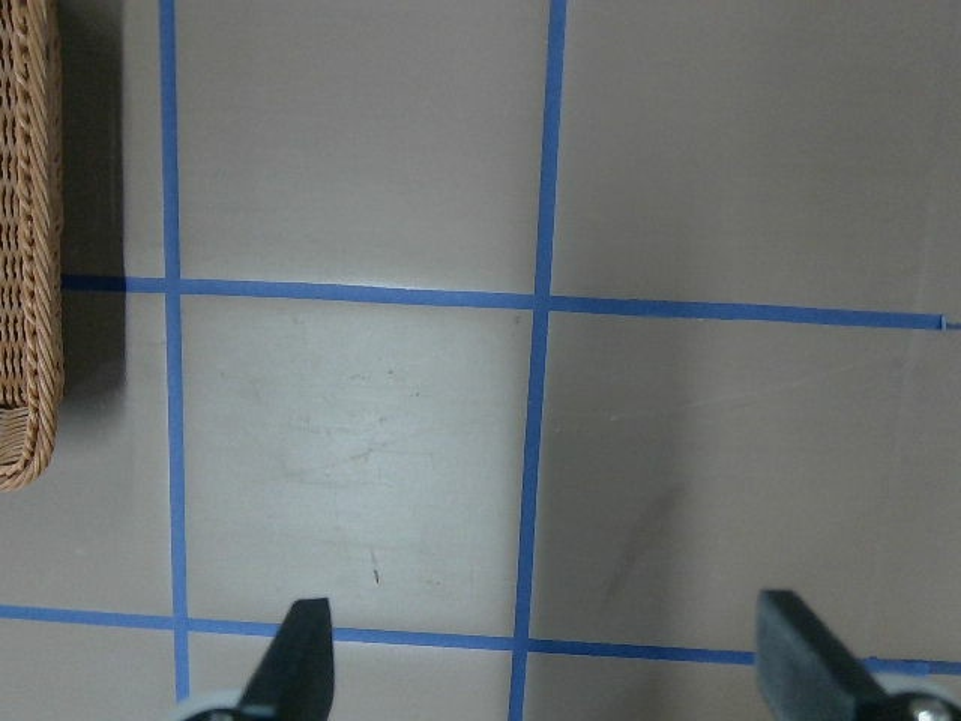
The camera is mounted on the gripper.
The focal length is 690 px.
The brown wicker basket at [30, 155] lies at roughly 384 mm from the camera.
